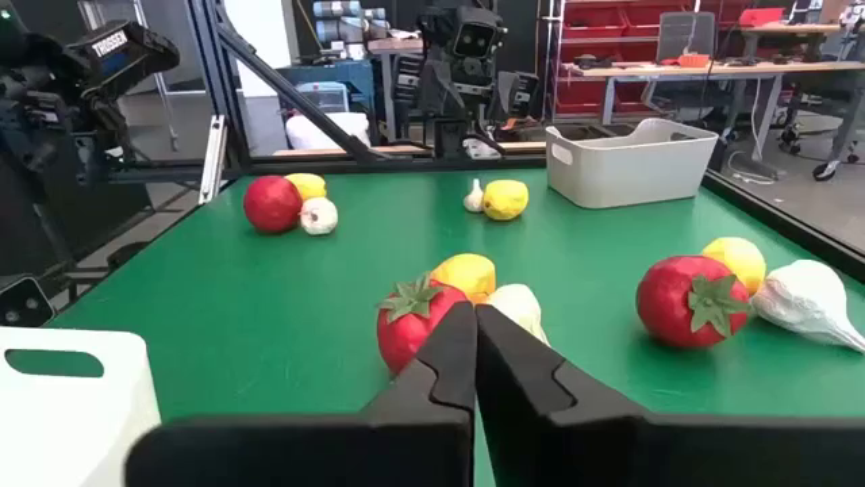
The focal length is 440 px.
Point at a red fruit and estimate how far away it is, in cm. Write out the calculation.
Position in the image: (692, 295)
Edges: (692, 256), (692, 346)
Size in the image = 346 - 256 = 90 px
Real size ≈ 6.2 cm
Distance from the camera = focal length * real size / size in the image = 440 * 6.2 / 90 = 30.3 cm
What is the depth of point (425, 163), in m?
0.73
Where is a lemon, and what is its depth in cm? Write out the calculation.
Position in the image: (506, 194)
Edges: (483, 200), (527, 200)
Size in the image = 527 - 483 = 44 px
Real size ≈ 5.4 cm
Distance from the camera = focal length * real size / size in the image = 440 * 5.4 / 44 = 54.0 cm
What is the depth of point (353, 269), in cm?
44.1
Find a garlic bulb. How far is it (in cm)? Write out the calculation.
Position in the image: (800, 298)
Edges: (804, 334), (831, 270)
Size in the image = sqrt((831 - 804)^2 + (334 - 270)^2) = 69 px
Real size ≈ 5.0 cm
Distance from the camera = focal length * real size / size in the image = 440 * 5.0 / 69 = 31.9 cm
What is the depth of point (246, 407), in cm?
28.2
